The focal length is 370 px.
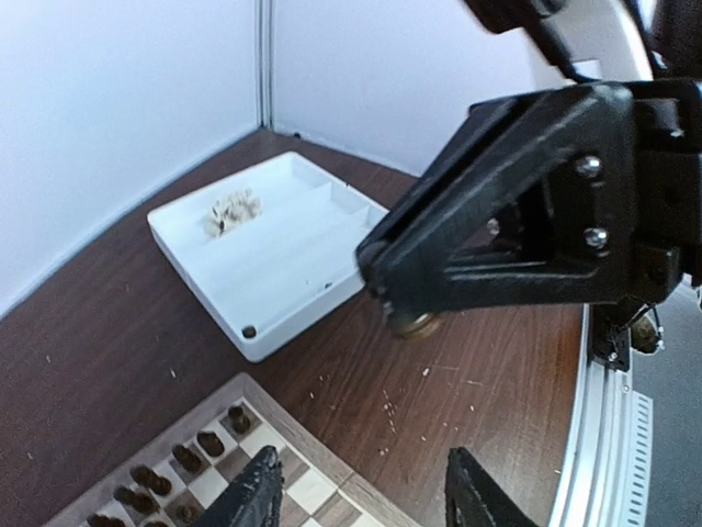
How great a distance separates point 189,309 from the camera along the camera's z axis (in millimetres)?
410

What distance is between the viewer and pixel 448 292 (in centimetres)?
9.1

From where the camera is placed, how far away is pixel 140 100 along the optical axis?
484 millimetres

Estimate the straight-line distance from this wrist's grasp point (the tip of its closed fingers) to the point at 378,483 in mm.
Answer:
249

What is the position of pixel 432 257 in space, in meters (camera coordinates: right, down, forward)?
(0.017, -0.004, 0.087)

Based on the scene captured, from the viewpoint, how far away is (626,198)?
0.09 meters

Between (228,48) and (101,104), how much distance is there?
0.956 feet

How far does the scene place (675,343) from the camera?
441 mm

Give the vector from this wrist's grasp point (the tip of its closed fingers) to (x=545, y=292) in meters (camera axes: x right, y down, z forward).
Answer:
(0.051, -0.048, 0.004)

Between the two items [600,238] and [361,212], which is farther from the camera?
[361,212]

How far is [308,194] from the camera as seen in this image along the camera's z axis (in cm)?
53.8

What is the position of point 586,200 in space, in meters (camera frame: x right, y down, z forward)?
(0.062, -0.021, 0.088)

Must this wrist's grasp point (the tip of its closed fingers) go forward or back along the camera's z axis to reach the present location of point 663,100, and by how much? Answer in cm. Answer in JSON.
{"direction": "back", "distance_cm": 2.0}

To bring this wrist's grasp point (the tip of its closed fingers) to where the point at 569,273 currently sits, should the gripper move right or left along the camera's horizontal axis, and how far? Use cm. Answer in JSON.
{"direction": "right", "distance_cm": 5.9}

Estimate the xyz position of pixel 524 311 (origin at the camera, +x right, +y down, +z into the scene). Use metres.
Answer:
(0.219, 0.049, 0.461)

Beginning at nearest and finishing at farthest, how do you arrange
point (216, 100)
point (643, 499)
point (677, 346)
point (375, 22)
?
point (643, 499) < point (677, 346) < point (375, 22) < point (216, 100)

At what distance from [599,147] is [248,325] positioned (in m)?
0.38

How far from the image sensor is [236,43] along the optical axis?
24.11 inches

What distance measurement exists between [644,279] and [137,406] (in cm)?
41.3

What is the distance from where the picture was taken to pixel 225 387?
32.5 cm

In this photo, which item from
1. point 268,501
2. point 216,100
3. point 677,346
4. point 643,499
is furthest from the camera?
point 216,100

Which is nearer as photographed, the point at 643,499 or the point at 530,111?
the point at 530,111

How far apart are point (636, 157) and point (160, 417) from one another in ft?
1.33

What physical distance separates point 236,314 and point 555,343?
0.40m

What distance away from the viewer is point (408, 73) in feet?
1.98

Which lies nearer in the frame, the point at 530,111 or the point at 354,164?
the point at 530,111

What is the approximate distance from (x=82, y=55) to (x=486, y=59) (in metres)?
0.63
